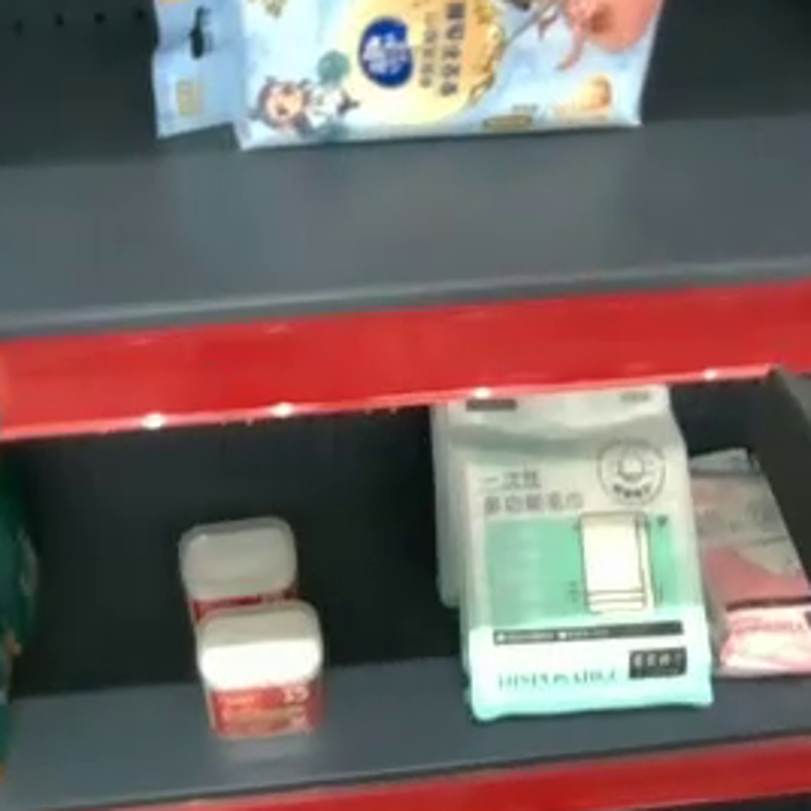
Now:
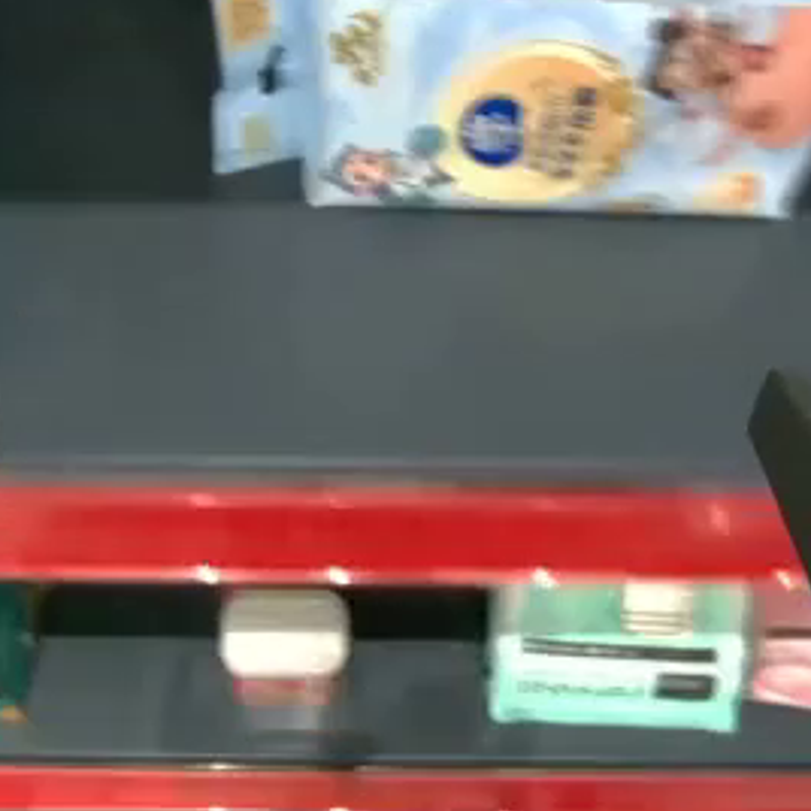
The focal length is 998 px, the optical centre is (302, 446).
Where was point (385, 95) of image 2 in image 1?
[293, 25]
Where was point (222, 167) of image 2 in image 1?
[164, 130]
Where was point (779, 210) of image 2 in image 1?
[632, 115]
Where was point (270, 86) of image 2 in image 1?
[199, 49]
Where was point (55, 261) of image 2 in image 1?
[23, 198]
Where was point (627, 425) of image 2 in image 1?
[530, 247]
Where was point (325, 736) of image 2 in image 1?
[307, 760]
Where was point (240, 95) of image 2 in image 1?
[174, 56]
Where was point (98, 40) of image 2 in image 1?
[50, 70]
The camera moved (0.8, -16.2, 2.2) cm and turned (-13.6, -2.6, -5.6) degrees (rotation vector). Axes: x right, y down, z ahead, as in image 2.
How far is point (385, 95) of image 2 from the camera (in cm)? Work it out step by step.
Match in image 1: (293, 25)
Lens distortion: small
Without the rotation = (293, 25) rotated by (13.6, 2.6, 5.6) degrees = (400, -289)
Shift in y = -289 - 95 = -384 px
Pixels from centre = -289 - 446 = -735 px
Depth = (focal length × move down - pixels from centre × move ahead) / shift = (998 × (-16.2) - (-735) × 2.2) / (-384) = (-16167.6 - (-1617)) / (-384) = -14550.6 / (-384) = 37.9 cm
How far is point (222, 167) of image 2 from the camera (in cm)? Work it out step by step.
Match in image 1: (164, 130)
Lens distortion: small
Without the rotation = (164, 130) rotated by (13.6, 2.6, 5.6) degrees = (244, -167)
Shift in y = -167 - 167 = -334 px
Pixels from centre = -167 - 446 = -613 px
Depth = (focal length × move down - pixels from centre × move ahead) / shift = (998 × (-16.2) - (-613) × 2.2) / (-334) = (-16167.6 - (-1348.6)) / (-334) = -14819 / (-334) = 44.4 cm
